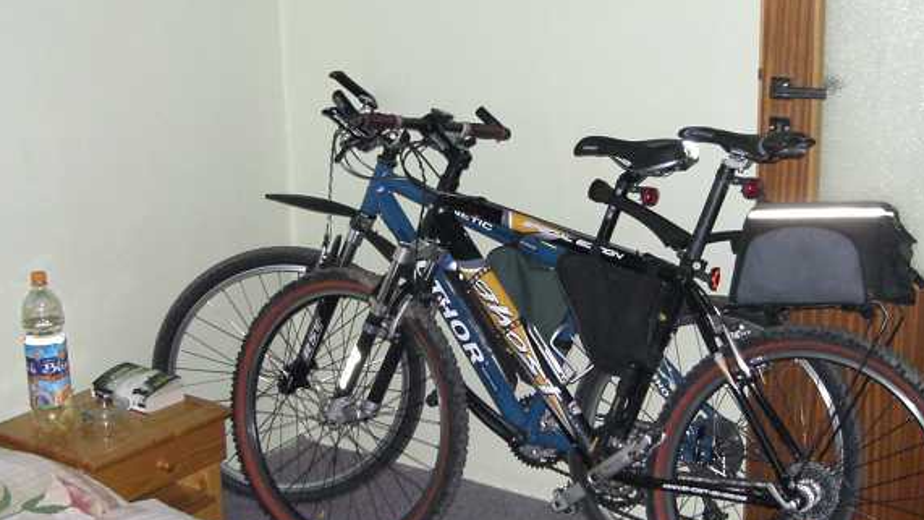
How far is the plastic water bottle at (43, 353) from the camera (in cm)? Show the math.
Edges: (37, 269), (53, 419)
Physical size ≈ 30.7 cm
Size in pixels = √((53 - 37)² + (419 - 269)²) = 151 px
Focal length ≈ 1420 px
Distance = focal length · physical size / size in pixels = 1420 · 30.7 / 151 = 288.7 cm
